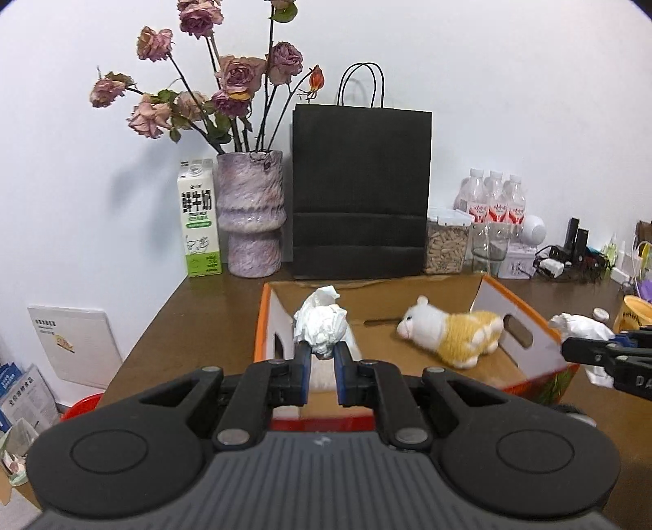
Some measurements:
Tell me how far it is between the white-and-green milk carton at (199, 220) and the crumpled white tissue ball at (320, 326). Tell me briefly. Looks like 490 millimetres.
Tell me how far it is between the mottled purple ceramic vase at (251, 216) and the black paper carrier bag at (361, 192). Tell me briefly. Looks like 203 millimetres.
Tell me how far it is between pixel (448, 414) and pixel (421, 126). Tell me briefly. Looks like 536 millimetres.
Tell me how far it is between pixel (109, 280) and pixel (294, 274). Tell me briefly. Looks like 546 millimetres.
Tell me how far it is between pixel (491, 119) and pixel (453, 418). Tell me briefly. Looks like 756 millimetres.
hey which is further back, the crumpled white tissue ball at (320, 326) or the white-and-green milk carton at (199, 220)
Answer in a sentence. The white-and-green milk carton is further.
